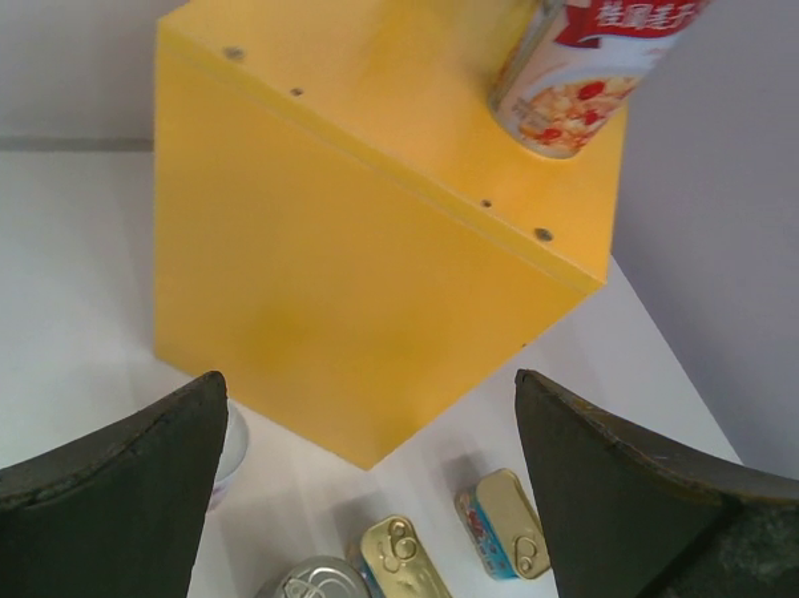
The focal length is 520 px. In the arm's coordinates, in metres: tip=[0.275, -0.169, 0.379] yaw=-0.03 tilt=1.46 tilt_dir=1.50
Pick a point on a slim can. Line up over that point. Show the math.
Slim can: pixel (496, 512)
Going straight down, the gripper lands at: (229, 564)
Gap right in the image ≈ 0.240 m
Gap up in the image ≈ 0.050 m
Image right, in the arm's axes = (cos(yaw), sin(yaw)) = (cos(-0.03), sin(-0.03)) = (1.000, -0.030)
Image up, in the arm's axes = (-sin(yaw), cos(yaw)) = (0.030, 1.000)
Move = gap right × image right + gap up × image up = 0.240 × (1.000, -0.030) + 0.050 × (0.030, 1.000) = (0.241, 0.043) m
Goal = tip + move = (0.275, -0.169) + (0.241, 0.043) = (0.516, -0.126) m
Distance to move = √(0.241² + 0.043²) = 0.245 m
Already lined up (within 0.02 m)? 0.245 ≥ 0.02, so no
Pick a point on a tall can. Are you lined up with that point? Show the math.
Tall can: pixel (584, 52)
Going straight down, the gripper lands at: (229, 564)
Gap right in the image ≈ 0.091 m
Gap up in the image ≈ 0.166 m
Image right, in the arm's axes = (cos(yaw), sin(yaw)) = (cos(-0.03), sin(-0.03)) = (1.000, -0.030)
Image up, in the arm's axes = (-sin(yaw), cos(yaw)) = (0.030, 1.000)
Move = gap right × image right + gap up × image up = 0.091 × (1.000, -0.030) + 0.166 × (0.030, 1.000) = (0.096, 0.163) m
Goal = tip + move = (0.275, -0.169) + (0.096, 0.163) = (0.371, -0.006) m
Distance to move = √(0.096² + 0.163²) = 0.189 m
Lined up (within 0.02 m)? 0.189 ≥ 0.02, so no
